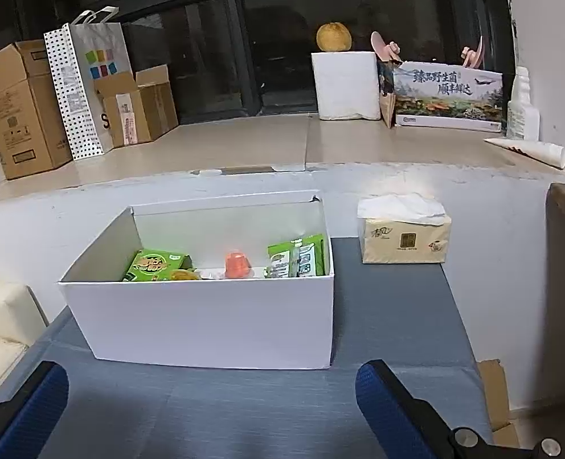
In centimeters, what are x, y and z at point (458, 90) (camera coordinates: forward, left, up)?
(72.9, -44.1, 33.7)

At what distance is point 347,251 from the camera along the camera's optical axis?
560mm

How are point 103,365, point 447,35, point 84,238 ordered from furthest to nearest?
point 447,35
point 84,238
point 103,365

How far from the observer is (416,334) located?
1.263 feet

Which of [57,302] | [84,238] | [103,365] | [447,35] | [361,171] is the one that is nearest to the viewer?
[103,365]

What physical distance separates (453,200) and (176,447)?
1.778 feet

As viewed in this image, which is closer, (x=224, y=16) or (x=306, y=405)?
(x=306, y=405)

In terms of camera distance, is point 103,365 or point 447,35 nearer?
point 103,365

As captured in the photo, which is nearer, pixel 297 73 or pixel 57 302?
pixel 57 302

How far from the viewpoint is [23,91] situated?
691 millimetres

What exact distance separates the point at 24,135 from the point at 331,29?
2.875ft

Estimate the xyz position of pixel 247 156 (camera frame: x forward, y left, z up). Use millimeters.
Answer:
(630, 61, 133)

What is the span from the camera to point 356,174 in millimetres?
555

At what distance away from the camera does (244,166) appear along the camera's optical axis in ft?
1.903

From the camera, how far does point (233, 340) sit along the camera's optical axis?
0.332 meters

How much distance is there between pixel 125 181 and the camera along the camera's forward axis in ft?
1.971

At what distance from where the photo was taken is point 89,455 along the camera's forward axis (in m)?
0.246

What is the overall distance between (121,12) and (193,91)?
380mm

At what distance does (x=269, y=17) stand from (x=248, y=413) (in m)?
1.030

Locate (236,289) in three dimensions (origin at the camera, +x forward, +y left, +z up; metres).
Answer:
(0.302, 0.040, -0.053)

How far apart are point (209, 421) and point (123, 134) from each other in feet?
2.729

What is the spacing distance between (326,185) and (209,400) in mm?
378

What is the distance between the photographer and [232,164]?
594mm
